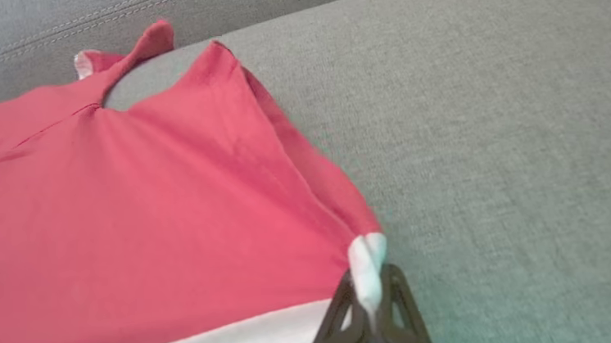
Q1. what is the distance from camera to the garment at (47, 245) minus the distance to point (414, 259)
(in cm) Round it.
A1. 4 centimetres

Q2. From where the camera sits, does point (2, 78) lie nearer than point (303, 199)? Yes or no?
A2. no

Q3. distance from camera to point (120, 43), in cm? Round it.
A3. 41 centimetres

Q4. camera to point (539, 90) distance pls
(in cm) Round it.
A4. 17 centimetres

